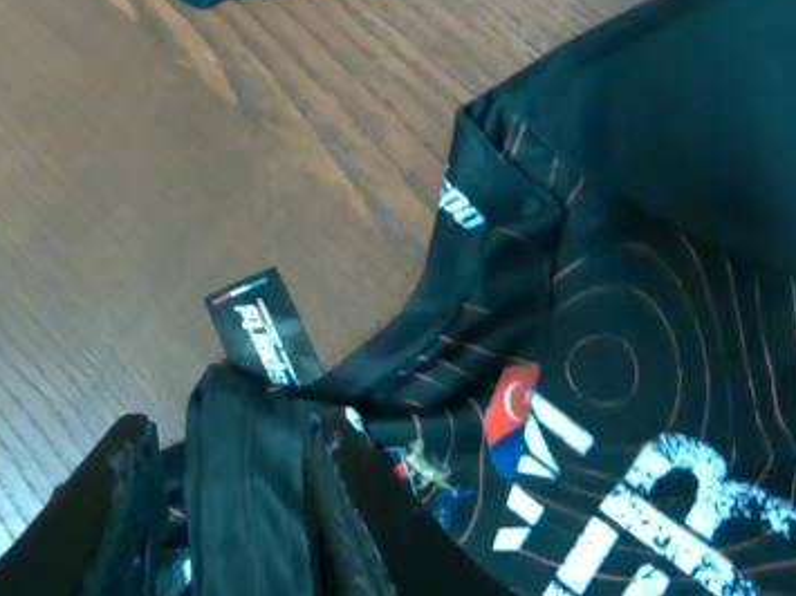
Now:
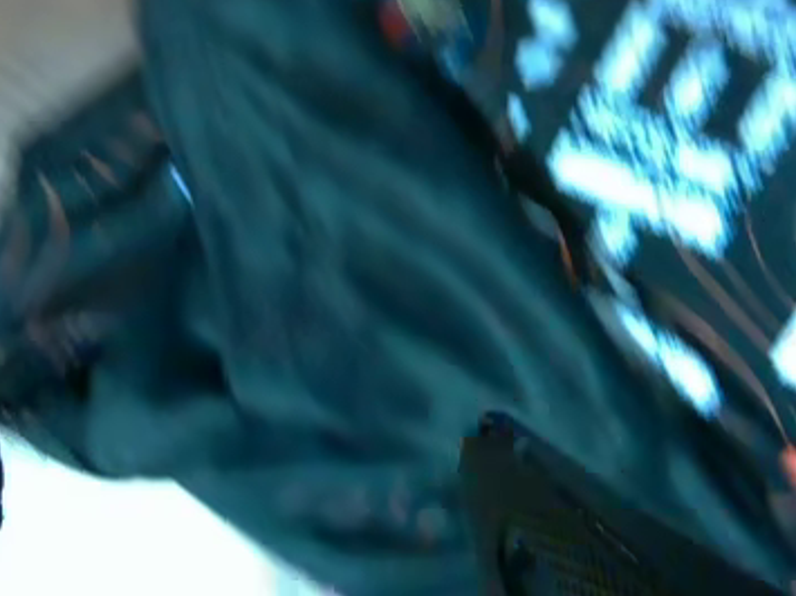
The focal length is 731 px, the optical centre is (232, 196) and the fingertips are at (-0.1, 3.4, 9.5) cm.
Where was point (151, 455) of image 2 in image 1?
out of view
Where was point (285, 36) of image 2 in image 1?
[302, 476]
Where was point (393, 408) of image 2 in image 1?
out of view
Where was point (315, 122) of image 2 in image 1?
[315, 553]
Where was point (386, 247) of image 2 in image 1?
out of view
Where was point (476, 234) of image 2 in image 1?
out of view
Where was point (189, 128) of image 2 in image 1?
[210, 528]
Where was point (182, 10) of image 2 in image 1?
[231, 432]
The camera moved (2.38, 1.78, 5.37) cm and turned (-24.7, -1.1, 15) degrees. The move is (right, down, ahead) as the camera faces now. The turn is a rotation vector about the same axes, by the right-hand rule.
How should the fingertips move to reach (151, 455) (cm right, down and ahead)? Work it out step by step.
Match in image 1: out of view, so can't triangulate
Estimated depth ~ 21.0 cm
Right of the camera = (x - centre x) * depth / focal length = (151 - 232) * 21.0 / 731 = -2.3 cm
Down from the camera = (y - centre y) * depth / focal length = (455 - 196) * 21.0 / 731 = 7.4 cm
From the fingertips = (right, down, depth) - fingertips = (-2.3, 7.4, 21.0) - (-0.1, 3.4, 9.5) = (-2.2, 4.0, 11.5) cm
If I closed now, would that point be between the fingertips? no
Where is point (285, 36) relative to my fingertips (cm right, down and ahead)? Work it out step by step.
Match in image 1: (302, 476)
Lens distortion: small
Without the rotation = (302, 476) rotated by (24.7, 1.1, -15) degrees = (338, 124)
Parallax in y = 124 - 36 = 88 px
Pixels from centre = 124 - 196 = -72 px
Depth = (focal length * move down - pixels from centre * move ahead) / parallax = (731 * 1.78 - (-72) * 5.37) / 88 = (1301.18 - (-386.64)) / 88 = 1687.82 / 88 = 19.2 cm
Right of the camera = (x - centre x) * depth / focal length = (285 - 232) * 19.2 / 731 = 1.4 cm
Down from the camera = (y - centre y) * depth / focal length = (36 - 196) * 19.2 / 731 = -4.2 cm
From the fingertips = (right, down, depth) - fingertips = (1.4, -4.2, 19.2) - (-0.1, 3.4, 9.5) = (1.5, -7.6, 9.7) cm
If I closed now, would that point be between the fingertips? no
